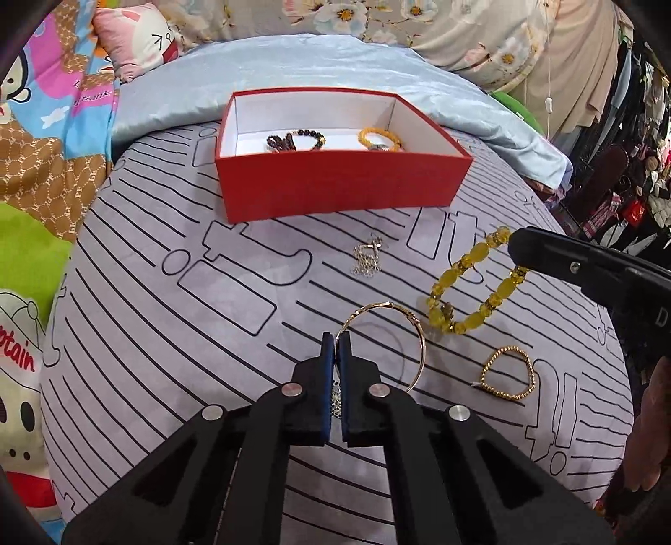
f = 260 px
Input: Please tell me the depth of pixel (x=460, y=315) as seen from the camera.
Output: 18.8 cm
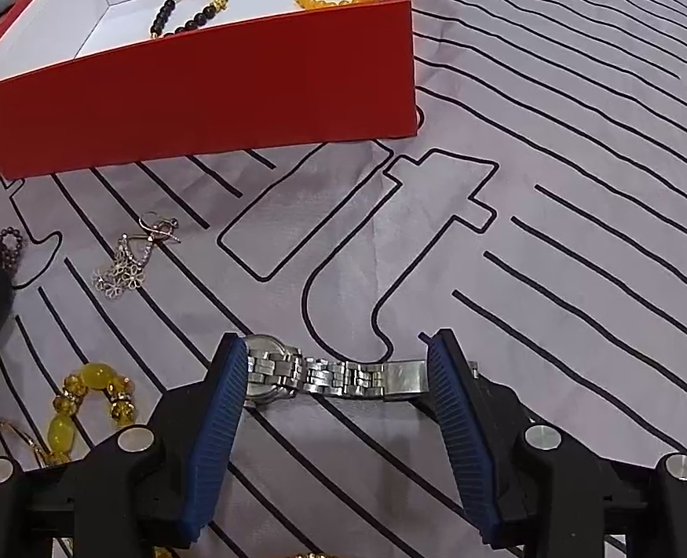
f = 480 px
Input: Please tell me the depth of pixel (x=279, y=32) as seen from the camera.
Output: 14.9 cm
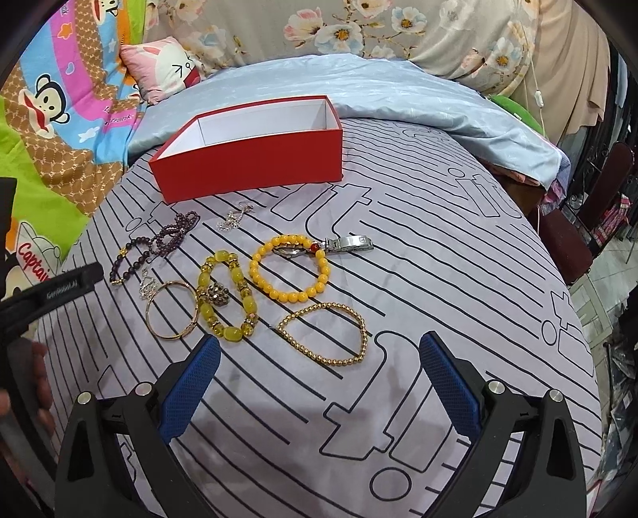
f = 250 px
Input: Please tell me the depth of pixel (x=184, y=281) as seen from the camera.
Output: 20.0 cm
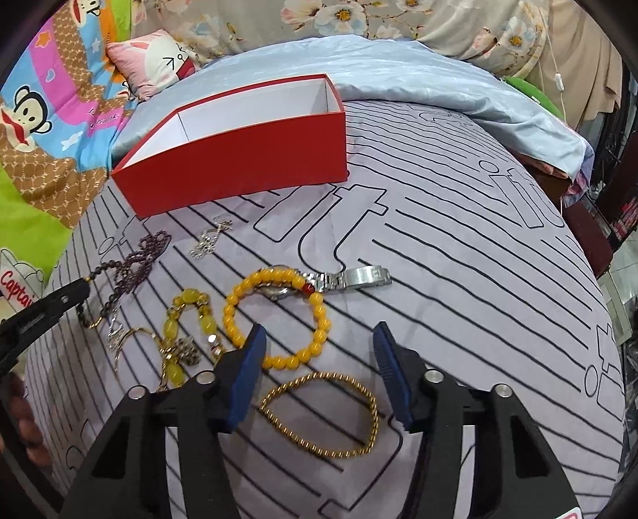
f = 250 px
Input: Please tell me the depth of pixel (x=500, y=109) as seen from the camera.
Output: 30.0 cm
